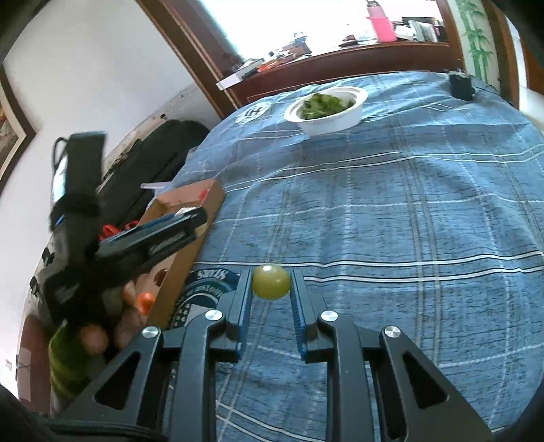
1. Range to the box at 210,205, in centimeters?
Approximately 31.1 cm
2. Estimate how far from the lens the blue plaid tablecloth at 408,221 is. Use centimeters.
Approximately 16.6 cm
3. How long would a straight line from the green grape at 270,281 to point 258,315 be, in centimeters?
Approximately 9.0 cm
